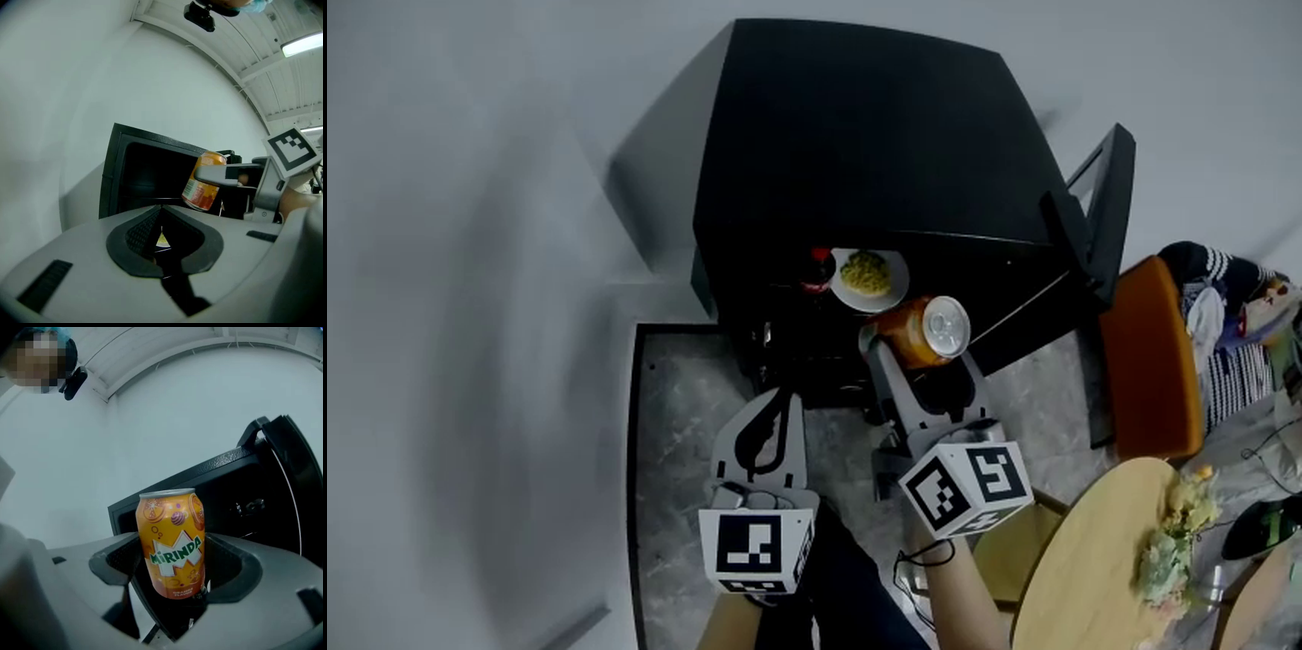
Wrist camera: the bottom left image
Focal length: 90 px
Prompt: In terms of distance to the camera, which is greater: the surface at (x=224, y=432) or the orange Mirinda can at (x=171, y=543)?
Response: The surface at (x=224, y=432).

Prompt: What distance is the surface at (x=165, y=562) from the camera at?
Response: 6.5 centimetres.

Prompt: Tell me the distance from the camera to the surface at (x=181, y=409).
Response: 55.2 centimetres.

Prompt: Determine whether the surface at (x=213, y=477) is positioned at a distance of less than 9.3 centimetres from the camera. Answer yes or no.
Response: No.

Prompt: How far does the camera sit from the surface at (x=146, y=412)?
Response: 70.5 centimetres.

